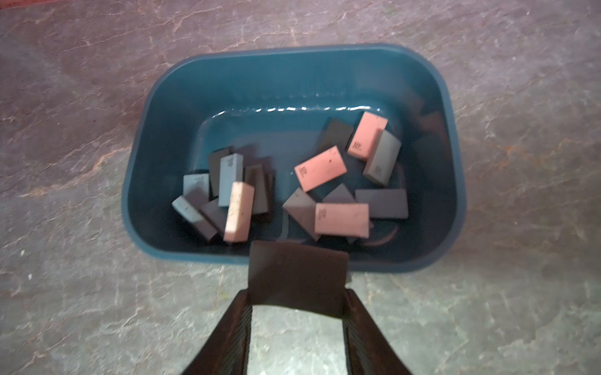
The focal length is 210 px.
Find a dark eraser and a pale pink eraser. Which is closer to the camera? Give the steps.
Dark eraser: at (297, 275), depth ≈ 9.4 cm
Pale pink eraser: at (324, 167), depth ≈ 19.8 cm
Depths: 9.4 < 19.8
Closer: dark eraser
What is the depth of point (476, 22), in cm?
24.3
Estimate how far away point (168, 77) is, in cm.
18.8
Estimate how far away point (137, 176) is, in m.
0.170
